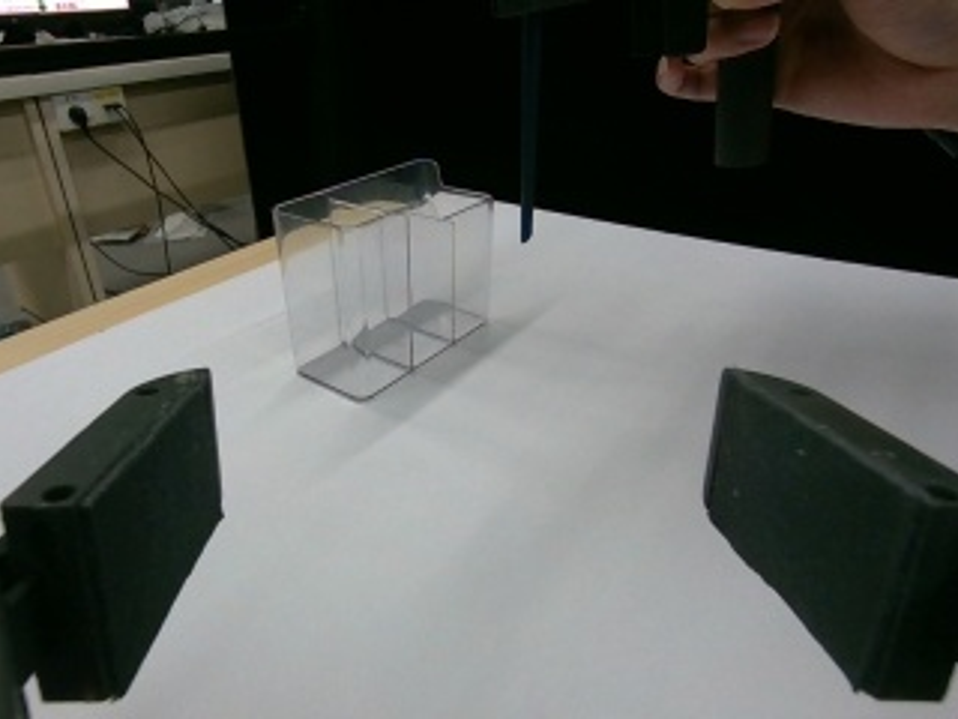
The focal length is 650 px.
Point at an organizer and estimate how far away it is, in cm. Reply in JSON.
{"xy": [384, 238], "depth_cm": 33.3}
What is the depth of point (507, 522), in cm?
28.4
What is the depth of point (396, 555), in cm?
26.9
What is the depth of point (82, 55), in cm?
140.3
